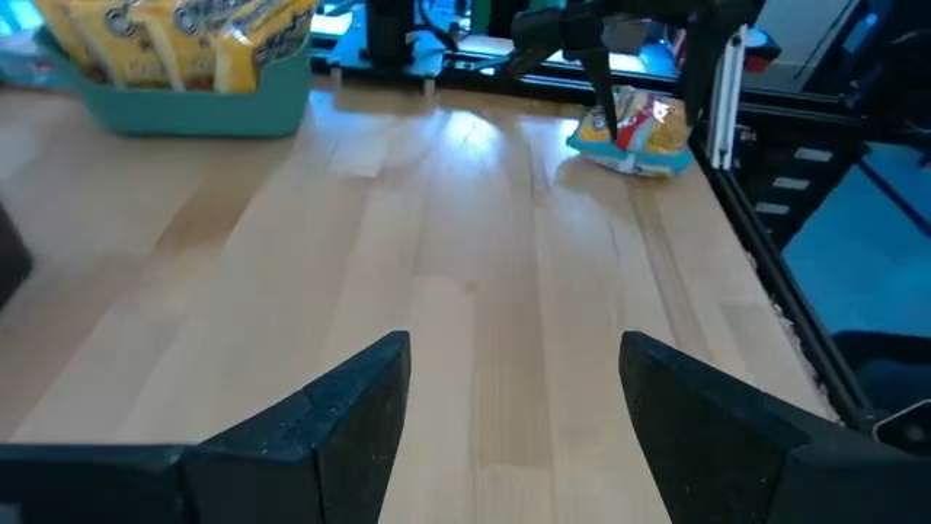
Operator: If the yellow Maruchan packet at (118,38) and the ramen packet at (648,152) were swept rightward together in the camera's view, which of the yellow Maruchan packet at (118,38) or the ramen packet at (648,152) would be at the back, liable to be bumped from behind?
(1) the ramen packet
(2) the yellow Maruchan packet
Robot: (2)
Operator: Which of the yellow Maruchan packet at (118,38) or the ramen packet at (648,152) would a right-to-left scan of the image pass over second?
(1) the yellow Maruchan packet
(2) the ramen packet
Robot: (1)
